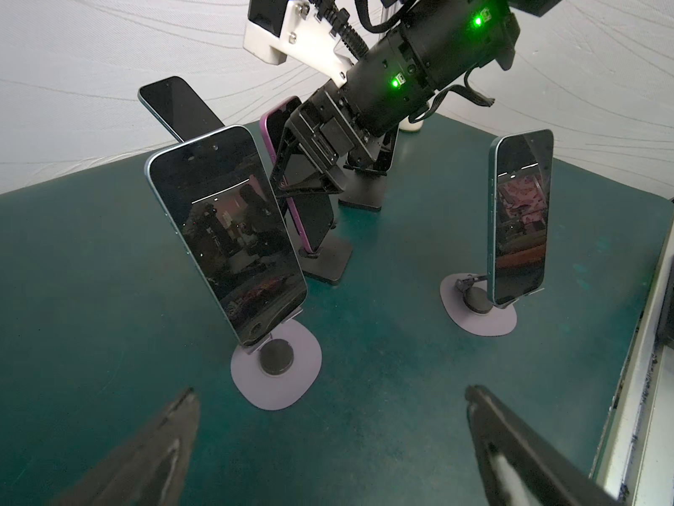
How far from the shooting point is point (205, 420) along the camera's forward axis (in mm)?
243

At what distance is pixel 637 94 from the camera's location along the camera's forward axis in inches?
20.36

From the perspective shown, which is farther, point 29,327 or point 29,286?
point 29,286

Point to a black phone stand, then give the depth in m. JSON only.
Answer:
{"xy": [328, 262], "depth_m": 0.360}

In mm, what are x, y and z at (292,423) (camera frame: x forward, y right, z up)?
(246, -39, -136)

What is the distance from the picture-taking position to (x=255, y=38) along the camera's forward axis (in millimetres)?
214

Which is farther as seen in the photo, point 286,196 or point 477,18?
point 286,196

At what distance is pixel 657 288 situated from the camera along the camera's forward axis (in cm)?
37.3

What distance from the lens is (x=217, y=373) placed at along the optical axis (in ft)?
0.884

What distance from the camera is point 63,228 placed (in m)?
0.381

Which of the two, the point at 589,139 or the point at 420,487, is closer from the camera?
the point at 420,487

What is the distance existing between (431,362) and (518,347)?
0.099 meters

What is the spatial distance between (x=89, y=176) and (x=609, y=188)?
925mm

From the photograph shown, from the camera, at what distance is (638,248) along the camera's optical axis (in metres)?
0.425

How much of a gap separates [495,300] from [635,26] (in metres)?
0.583

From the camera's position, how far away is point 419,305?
335mm

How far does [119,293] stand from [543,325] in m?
0.484

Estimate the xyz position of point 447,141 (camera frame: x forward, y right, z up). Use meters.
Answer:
(0.631, 0.246, 0.235)
